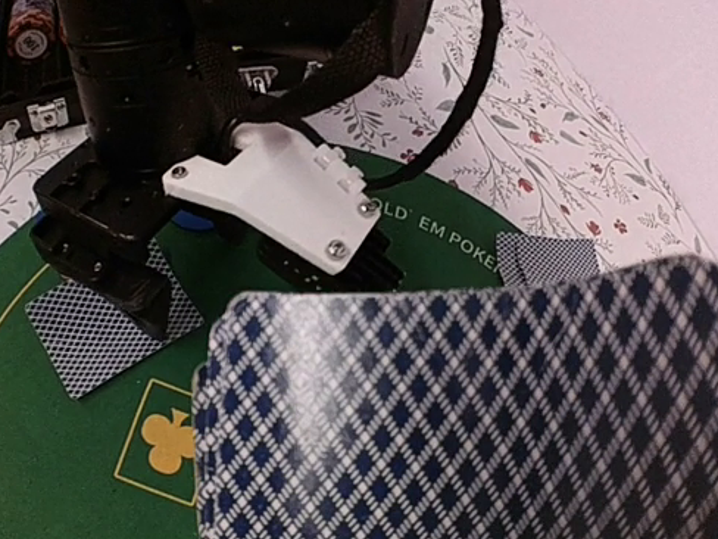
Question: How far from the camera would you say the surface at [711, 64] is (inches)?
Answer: It's 16.0 in away.

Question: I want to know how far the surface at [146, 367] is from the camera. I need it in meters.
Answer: Approximately 0.245 m.

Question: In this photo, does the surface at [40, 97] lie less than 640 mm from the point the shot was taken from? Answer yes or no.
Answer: yes

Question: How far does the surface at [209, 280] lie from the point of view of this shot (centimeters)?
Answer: Approximately 28.0 cm.

